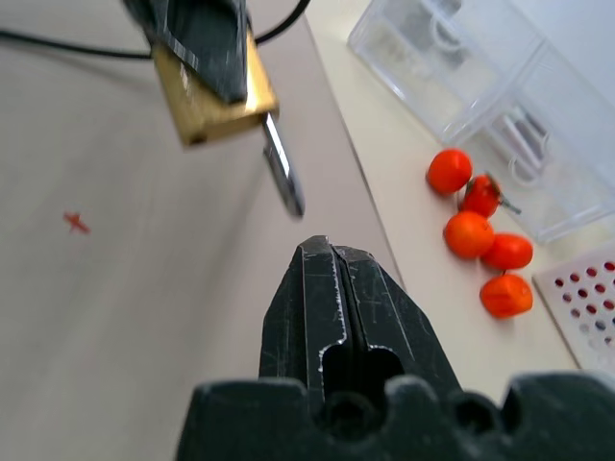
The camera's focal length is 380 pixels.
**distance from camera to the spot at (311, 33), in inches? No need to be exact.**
Seen from the camera, the spot at (311, 33) lies at a depth of 15 inches.

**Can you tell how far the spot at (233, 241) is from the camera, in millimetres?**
Measured from the camera, the spot at (233, 241) is 238 millimetres away.

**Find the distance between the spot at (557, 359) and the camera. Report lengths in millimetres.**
Seen from the camera, the spot at (557, 359) lies at a depth of 347 millimetres.

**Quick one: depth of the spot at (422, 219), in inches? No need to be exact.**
The distance from the camera to the spot at (422, 219) is 13 inches.

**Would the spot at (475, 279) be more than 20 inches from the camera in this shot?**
No

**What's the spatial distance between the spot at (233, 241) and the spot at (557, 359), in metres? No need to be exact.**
The Euclidean distance from the spot at (233, 241) to the spot at (557, 359) measures 0.32 metres.

